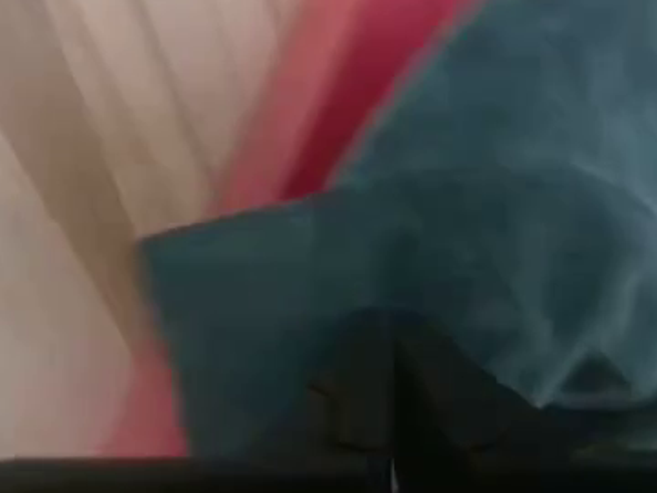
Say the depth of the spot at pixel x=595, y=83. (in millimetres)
148 mm
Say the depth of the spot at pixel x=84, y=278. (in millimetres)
174 mm
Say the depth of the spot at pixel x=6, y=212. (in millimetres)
163 mm
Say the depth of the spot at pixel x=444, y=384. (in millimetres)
75 mm
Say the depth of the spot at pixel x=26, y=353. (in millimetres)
170 mm
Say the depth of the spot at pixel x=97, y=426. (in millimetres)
181 mm
